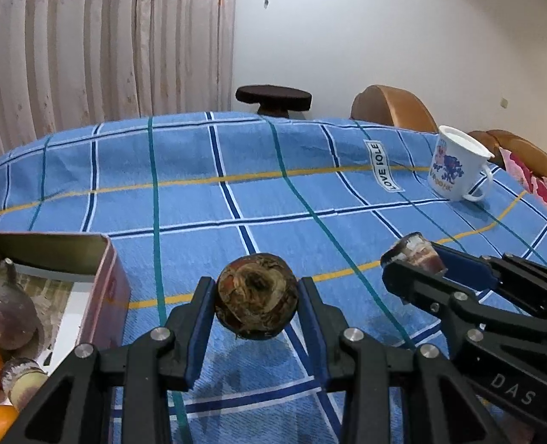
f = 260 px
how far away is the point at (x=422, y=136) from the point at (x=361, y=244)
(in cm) 33 cm
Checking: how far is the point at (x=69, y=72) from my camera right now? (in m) 0.71 m
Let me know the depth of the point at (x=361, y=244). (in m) 0.24 m
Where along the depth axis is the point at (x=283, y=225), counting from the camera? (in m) 0.25 m
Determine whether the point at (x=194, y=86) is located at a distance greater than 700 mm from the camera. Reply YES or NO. YES
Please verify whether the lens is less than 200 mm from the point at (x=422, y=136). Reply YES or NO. NO
